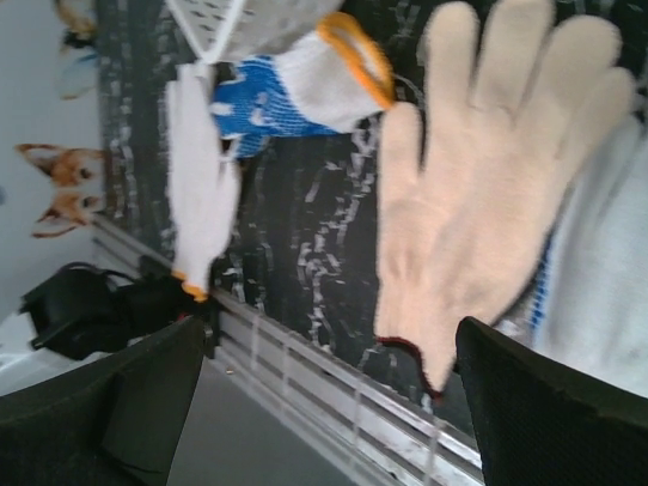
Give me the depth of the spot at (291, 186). Estimated at 38.7 centimeters.
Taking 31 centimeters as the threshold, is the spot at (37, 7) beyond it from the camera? Yep.
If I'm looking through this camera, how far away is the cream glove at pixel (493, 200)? Depth: 24.7 centimeters.
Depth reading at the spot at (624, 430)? About 6.2 centimeters.
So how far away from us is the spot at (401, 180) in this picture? It's 29.5 centimeters away.
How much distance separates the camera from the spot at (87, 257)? Roughly 80.3 centimeters from the viewpoint.
